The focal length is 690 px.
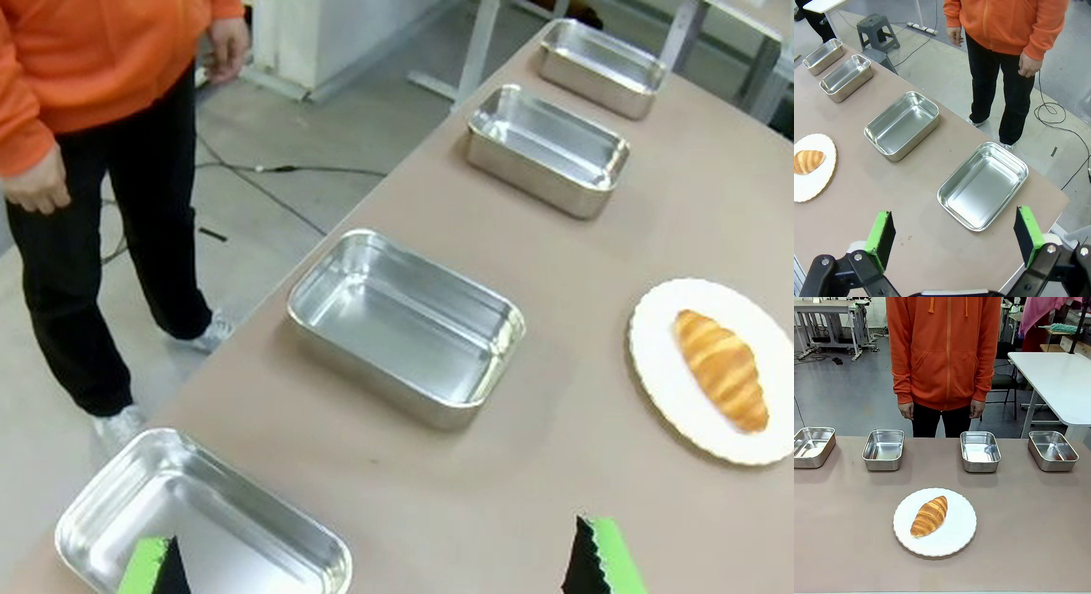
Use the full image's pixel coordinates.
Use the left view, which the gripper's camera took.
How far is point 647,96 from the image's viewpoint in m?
0.893

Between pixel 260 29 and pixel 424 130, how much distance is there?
662mm

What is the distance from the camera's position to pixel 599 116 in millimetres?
914

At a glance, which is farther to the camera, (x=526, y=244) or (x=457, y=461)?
(x=526, y=244)

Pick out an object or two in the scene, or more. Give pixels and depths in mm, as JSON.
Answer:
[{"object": "pan", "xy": [205, 553], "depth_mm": 456}, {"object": "bread", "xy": [718, 368], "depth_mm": 618}]

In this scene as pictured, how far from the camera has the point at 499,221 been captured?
737mm

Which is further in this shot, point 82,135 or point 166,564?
point 82,135

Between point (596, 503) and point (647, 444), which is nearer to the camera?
point (596, 503)

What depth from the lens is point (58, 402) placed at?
146.7 cm

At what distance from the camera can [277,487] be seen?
0.504 metres

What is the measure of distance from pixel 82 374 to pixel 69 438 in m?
0.283

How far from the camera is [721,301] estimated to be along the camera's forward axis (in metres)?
0.704

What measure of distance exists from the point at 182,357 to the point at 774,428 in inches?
52.53

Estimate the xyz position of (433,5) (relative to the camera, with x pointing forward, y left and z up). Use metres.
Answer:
(2.714, -0.174, 1.234)

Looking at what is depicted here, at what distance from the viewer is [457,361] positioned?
606mm

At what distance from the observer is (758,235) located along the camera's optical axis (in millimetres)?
818

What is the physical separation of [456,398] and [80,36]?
0.558 meters

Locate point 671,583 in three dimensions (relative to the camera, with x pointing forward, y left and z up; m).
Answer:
(0.502, -0.233, -0.230)
